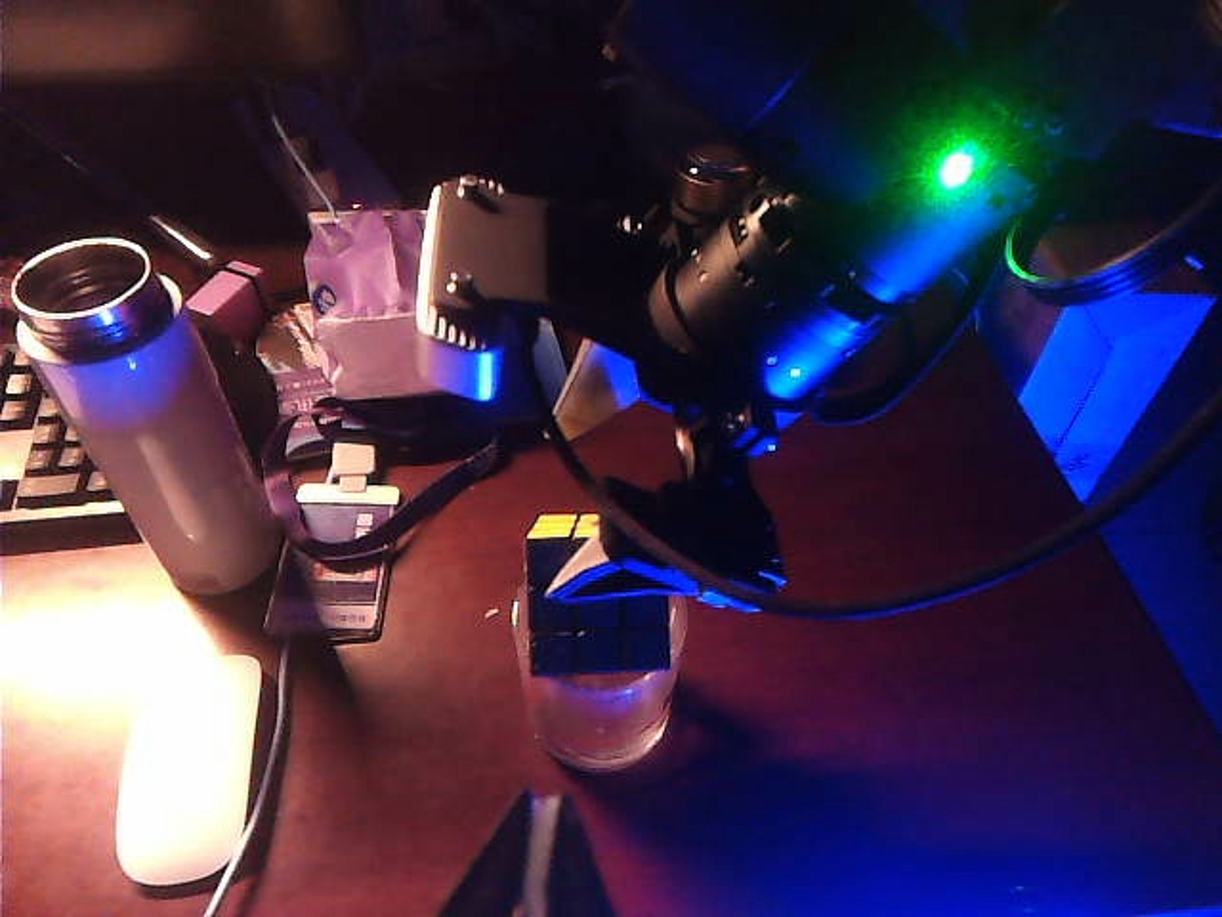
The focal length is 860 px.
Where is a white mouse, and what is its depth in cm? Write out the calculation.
Position in the image: (184, 784)
Opposite edges: (124, 762), (251, 776)
Size in the image = √((251 − 124)² + (776 − 762)²) = 128 px
Physical size ≈ 6.1 cm
Distance = focal length × physical size / size in the image = 860 × 6.1 / 128 = 41.0 cm
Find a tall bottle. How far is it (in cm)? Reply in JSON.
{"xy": [107, 335], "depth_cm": 36.1}
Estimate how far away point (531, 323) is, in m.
0.26
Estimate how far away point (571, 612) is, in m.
0.35
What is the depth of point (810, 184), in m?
0.23
